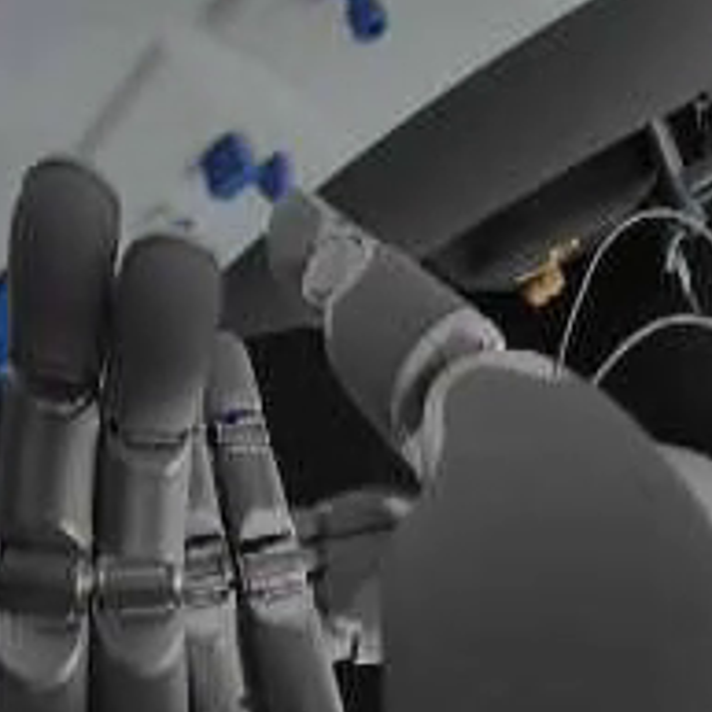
[request] Is the spot at 123,108 or is the spot at 20,31 the farther one from the camera?
[reply] the spot at 123,108
[request] I want to know how far the spot at 392,46 is from the camera. Answer in centimeters. Roughly is fine. Spell it out.
[reply] twenty-one centimetres
[request] camera distance: the spot at 451,182 less than the spot at 518,230?
[reply] yes
[request] Depth estimate for the spot at 422,23, please. Answer in centimeters. Roughly is fine. Spell it out.
[reply] twenty-one centimetres
[request] what is distance of the spot at 422,27 to the camera
Answer in centimeters. Roughly is fine. Spell it out.
[reply] twenty-one centimetres
[request] how far the spot at 451,182 from the spot at 518,230
Answer in centimeters. Roughly is fine. Spell it out.
[reply] ninety-one centimetres
